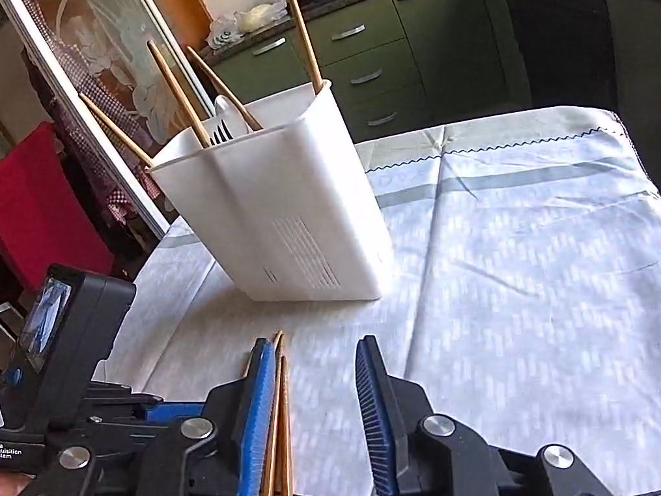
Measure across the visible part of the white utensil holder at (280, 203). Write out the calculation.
True size ≈ 16.3 cm
Opposite edges: (232, 109), (308, 300)
Size in the image = √((308 − 232)² + (300 − 109)²) = 206 px
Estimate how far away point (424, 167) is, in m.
0.41
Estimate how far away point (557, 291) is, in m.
0.23
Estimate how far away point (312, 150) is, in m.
0.22
